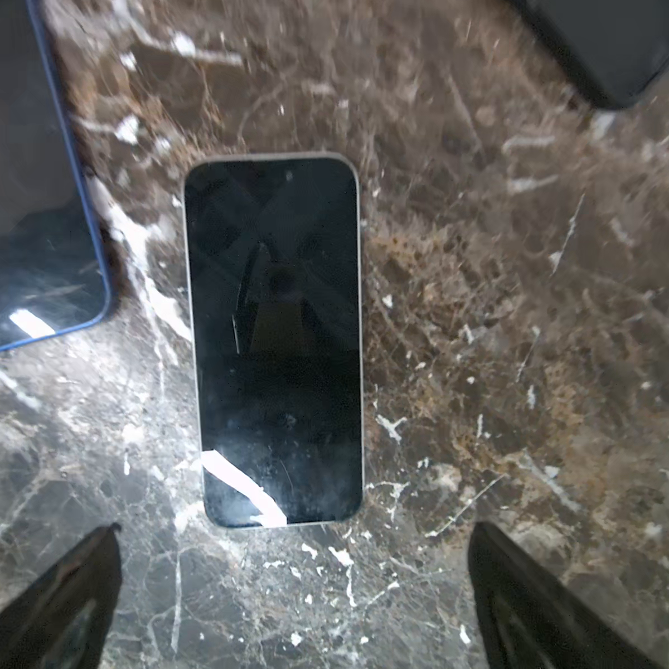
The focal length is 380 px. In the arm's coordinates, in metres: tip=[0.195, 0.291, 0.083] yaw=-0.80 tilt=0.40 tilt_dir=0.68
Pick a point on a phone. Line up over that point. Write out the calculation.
Phone: at (270, 210)
Where the gripper would land: (285, 445)
Gap right in the image ≈ -0.006 m
Gap up in the image ≈ 0.093 m
Image right, in the arm's axes = (cos(yaw), sin(yaw)) = (cos(-0.80), sin(-0.80)) = (0.697, -0.717)
Image up, in the arm's axes = (-sin(yaw), cos(yaw)) = (0.717, 0.697)
Move = gap right × image right + gap up × image up = -0.006 × (0.697, -0.717) + 0.093 × (0.717, 0.697) = (0.062, 0.069) m
New position = tip + move = (0.195, 0.291) + (0.062, 0.069) = (0.257, 0.360) m
Distance to move = √(0.062² + 0.069²) = 0.093 m
Lined up before moving (within 0.02 m)? 0.093 ≥ 0.02, so no
